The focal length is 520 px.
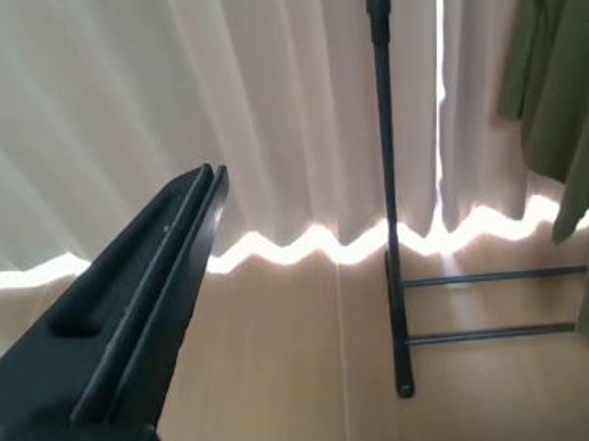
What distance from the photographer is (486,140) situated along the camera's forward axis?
3.636 feet

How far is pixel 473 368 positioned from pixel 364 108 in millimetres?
618

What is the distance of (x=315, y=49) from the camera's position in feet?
3.24

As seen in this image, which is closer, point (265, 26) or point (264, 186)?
point (265, 26)

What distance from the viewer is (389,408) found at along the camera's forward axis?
1086 millimetres

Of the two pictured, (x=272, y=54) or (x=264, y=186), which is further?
(x=264, y=186)

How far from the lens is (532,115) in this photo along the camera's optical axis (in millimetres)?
862

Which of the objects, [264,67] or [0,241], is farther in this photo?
[0,241]

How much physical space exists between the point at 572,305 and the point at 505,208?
29.1cm

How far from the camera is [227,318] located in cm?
132.6

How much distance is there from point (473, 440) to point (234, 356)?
56.9 centimetres

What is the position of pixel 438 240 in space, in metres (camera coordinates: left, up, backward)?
(-0.382, -0.051, -1.325)

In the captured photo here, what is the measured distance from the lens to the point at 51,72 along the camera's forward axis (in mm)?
1037

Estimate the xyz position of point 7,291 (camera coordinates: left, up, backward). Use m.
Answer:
(0.771, -0.189, -1.535)

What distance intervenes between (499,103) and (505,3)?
20.9cm

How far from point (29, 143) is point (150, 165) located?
241 millimetres

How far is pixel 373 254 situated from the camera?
1353mm

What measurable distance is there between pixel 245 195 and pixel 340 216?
244 millimetres

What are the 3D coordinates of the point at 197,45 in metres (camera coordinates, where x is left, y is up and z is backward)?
(0.177, 0.330, -0.985)

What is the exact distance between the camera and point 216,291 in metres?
1.39

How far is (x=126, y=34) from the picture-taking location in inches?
38.13
